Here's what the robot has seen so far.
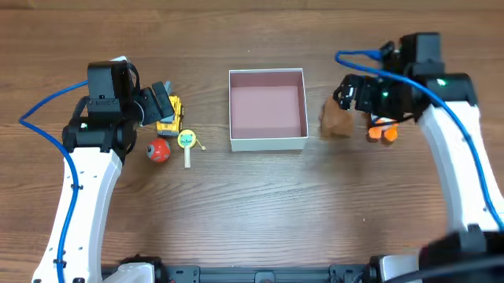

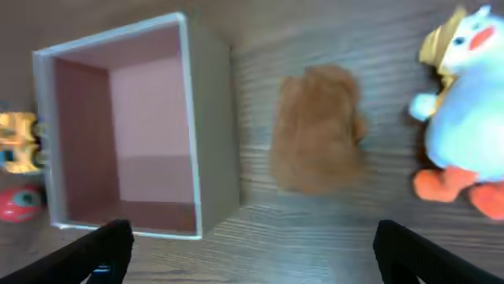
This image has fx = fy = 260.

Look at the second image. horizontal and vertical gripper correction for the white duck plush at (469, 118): Right by 0.157 m, up by 0.010 m
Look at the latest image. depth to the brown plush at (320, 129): 0.261 m
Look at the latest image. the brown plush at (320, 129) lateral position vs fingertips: Right by 0.071 m
